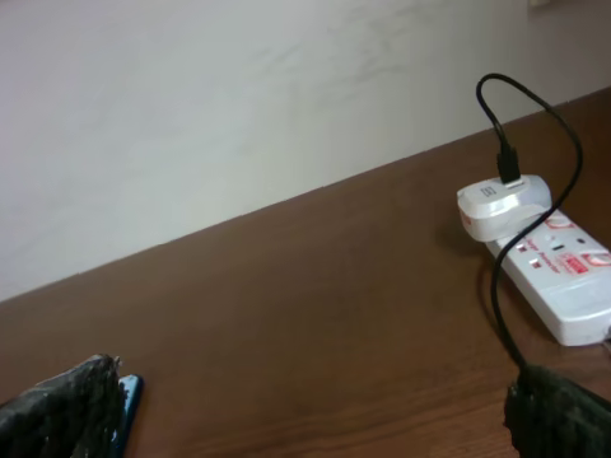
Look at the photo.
Input: Locate an adapter and estimate the distance from the camera (centimeters).
Output: (502, 204), 32.9 cm
Input: I want the one farther from the camera, the pale wall at (171, 115) or point (68, 438).
Output: The pale wall at (171, 115)
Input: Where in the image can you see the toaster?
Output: Can't see any toaster
